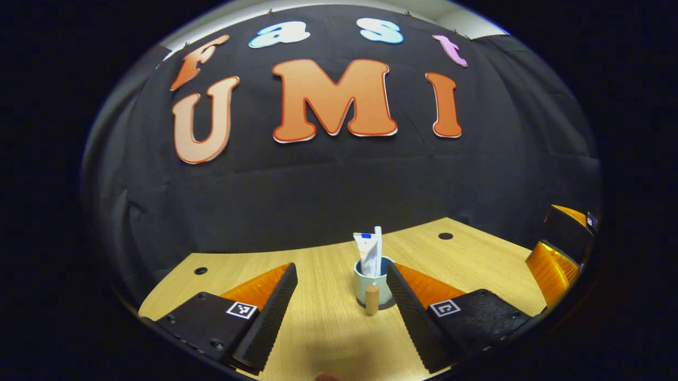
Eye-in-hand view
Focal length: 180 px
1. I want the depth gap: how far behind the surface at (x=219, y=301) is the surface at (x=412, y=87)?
approximately 35.2 cm
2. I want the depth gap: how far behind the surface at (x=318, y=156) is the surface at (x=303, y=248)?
approximately 7.0 cm
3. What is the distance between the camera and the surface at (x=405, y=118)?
approximately 43.5 cm
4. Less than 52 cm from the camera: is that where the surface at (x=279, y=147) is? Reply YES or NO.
YES
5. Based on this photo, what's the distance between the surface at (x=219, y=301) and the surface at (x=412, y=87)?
approximately 62.4 cm
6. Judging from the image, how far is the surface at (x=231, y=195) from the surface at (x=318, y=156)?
approximately 27.5 cm
